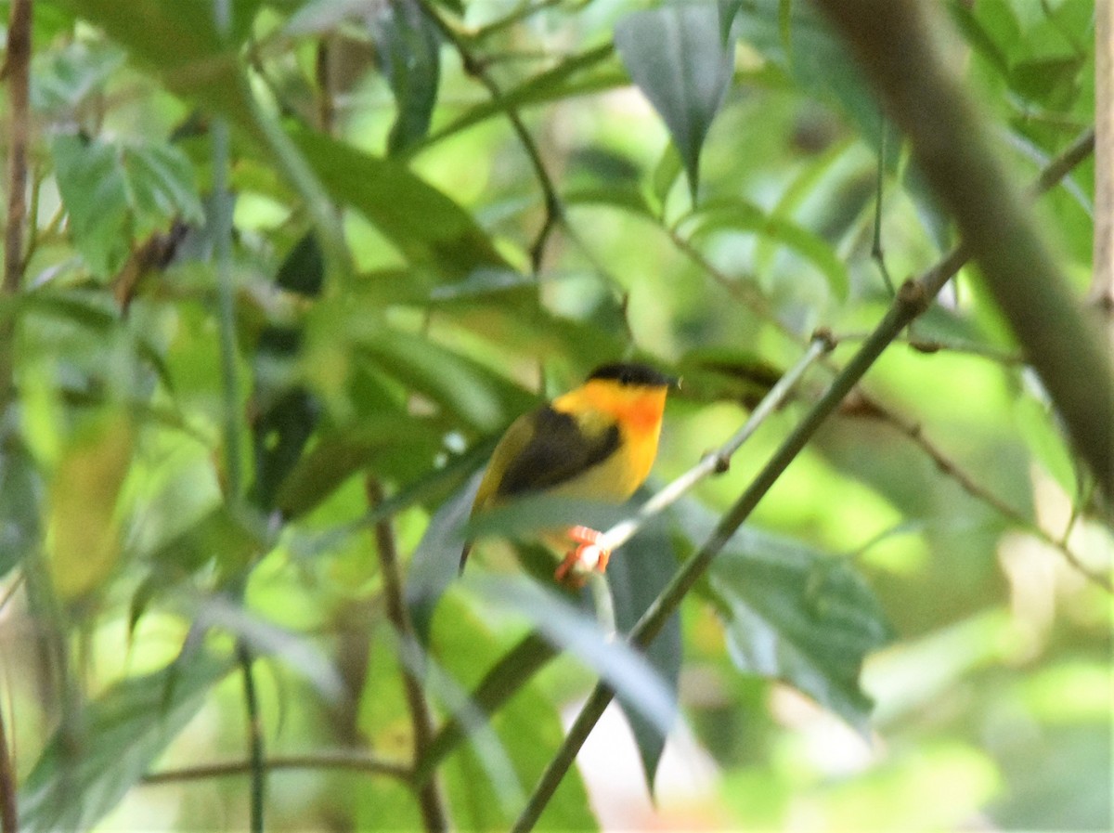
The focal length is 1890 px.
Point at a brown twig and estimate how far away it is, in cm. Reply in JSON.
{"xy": [282, 763], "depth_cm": 73.1}
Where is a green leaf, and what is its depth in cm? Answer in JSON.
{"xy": [629, 605], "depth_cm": 67.3}
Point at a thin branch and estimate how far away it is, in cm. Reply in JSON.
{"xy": [712, 458], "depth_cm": 60.7}
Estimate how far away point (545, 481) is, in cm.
93.0
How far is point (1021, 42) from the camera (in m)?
0.776
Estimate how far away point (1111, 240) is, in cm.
51.7
